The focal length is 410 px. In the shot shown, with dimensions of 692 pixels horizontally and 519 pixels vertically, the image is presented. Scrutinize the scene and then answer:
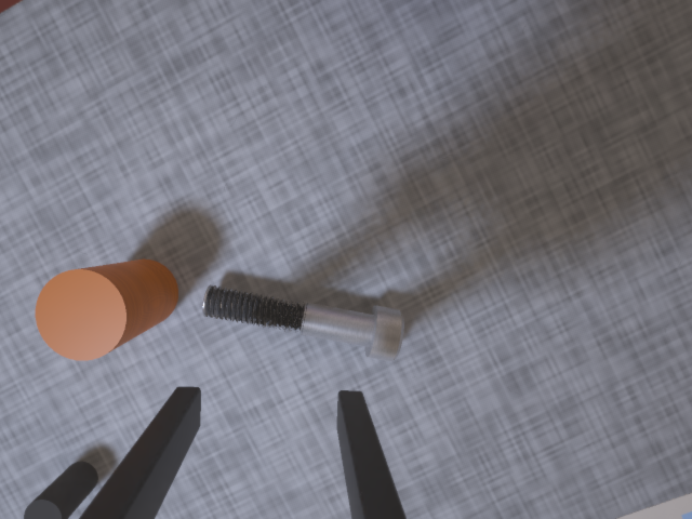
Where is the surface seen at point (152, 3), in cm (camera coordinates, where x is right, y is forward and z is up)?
(-9.5, 19.3, 12.5)

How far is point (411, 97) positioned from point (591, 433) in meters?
0.192

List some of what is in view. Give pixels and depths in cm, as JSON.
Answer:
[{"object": "cylinder", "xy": [104, 306], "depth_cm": 14.4}, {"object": "bolt", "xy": [311, 320], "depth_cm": 18.9}, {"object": "cap", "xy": [64, 493], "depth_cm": 18.1}]

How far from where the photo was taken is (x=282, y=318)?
0.623ft

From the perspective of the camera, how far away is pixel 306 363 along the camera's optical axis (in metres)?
0.210

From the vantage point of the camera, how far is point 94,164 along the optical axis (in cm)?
19.5

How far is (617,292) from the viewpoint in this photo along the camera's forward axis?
220 mm

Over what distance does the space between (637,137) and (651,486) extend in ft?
0.576

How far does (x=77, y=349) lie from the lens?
14.4 cm

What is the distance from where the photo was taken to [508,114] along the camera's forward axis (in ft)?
0.690

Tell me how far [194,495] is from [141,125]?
193mm

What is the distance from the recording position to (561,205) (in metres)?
0.215

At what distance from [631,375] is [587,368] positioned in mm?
22

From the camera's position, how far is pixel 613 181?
0.217 m

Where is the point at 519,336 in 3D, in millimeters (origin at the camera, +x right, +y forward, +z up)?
(85, 218, -39)
